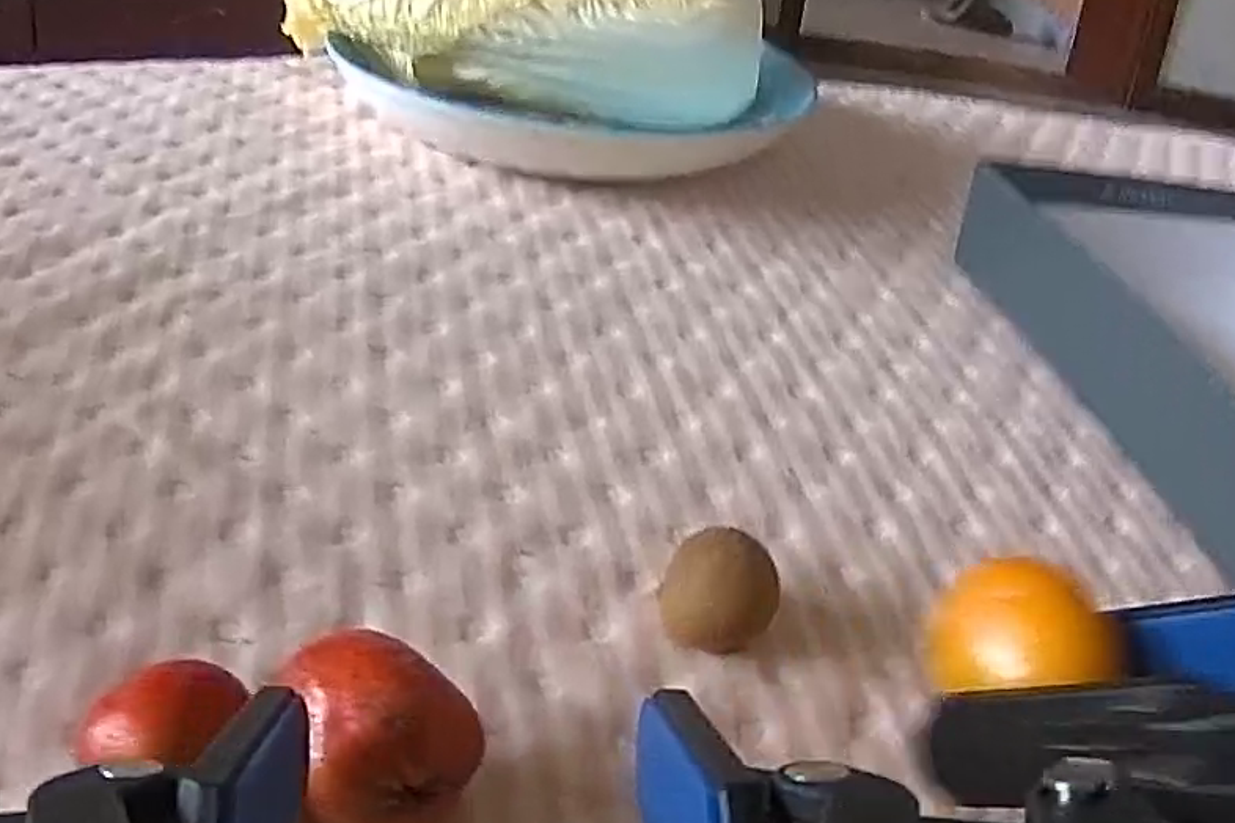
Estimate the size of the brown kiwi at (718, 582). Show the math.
Real size ≈ 2.6 cm
Opposite edges: (718, 526), (718, 654)
Size in pixels = 654 - 526 = 128 px
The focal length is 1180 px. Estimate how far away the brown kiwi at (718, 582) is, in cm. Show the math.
Depth = focal length * real size / size in pixels = 1180 * 2.6 / 128 = 24.0 cm
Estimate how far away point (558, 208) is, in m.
0.411
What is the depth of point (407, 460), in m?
0.283
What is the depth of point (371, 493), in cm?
27.1
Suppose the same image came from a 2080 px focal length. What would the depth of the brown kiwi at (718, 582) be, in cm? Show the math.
Depth = focal length * real size / size in pixels = 2080 * 2.6 / 128 = 42.2 cm
